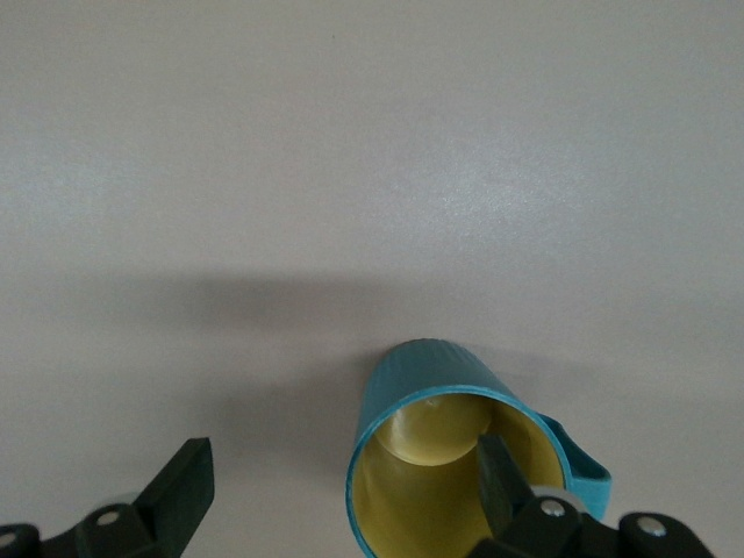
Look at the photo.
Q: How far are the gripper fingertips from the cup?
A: 9.2 cm
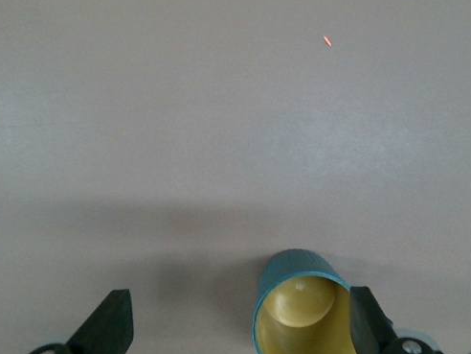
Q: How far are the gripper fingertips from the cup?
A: 20.5 cm
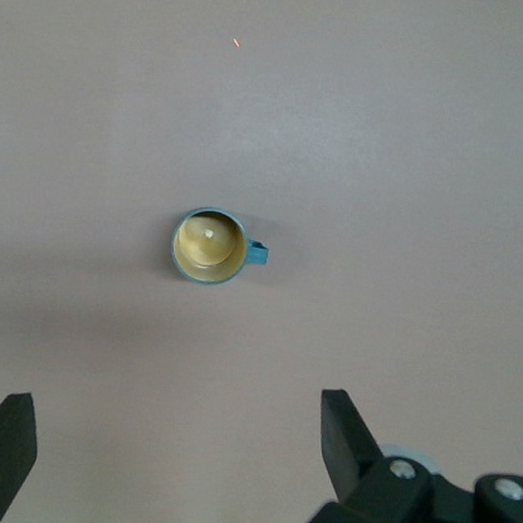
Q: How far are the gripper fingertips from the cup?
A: 44.5 cm
